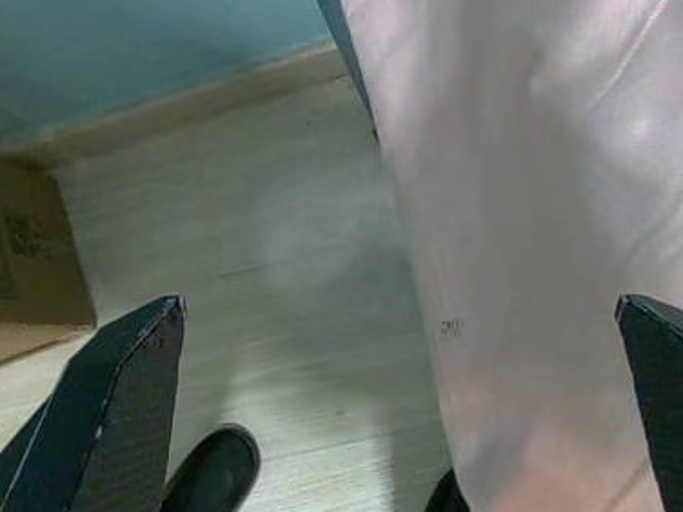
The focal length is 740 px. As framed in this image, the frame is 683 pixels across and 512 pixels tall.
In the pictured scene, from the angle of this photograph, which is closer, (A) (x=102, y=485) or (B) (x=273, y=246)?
(A) (x=102, y=485)

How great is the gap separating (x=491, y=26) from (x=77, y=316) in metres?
0.602

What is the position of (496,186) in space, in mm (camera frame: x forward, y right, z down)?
(221, 47, -21)

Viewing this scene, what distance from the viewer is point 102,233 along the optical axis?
30.31 inches

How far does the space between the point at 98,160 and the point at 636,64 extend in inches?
27.24

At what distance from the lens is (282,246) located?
72.4cm

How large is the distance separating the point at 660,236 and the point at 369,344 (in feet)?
1.730

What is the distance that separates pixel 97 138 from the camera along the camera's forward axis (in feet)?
2.435

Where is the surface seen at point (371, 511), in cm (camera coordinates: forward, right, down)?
(67.9, 2.7, 23.4)

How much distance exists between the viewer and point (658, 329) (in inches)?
4.04

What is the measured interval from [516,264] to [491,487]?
0.208 feet

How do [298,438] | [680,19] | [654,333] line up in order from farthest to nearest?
1. [298,438]
2. [680,19]
3. [654,333]

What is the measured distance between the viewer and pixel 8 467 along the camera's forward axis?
0.074 m

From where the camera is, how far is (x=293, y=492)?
697 millimetres

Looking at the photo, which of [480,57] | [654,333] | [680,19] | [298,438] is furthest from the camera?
[298,438]

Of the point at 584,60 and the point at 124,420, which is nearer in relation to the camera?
the point at 124,420

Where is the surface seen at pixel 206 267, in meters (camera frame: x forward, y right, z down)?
(0.740, -0.138, 0.012)

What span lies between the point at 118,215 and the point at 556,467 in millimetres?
659

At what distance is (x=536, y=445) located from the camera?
0.193m

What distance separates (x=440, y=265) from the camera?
0.795 feet

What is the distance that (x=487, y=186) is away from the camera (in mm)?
224

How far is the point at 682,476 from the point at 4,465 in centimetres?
8.1

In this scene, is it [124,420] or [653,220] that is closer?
[124,420]
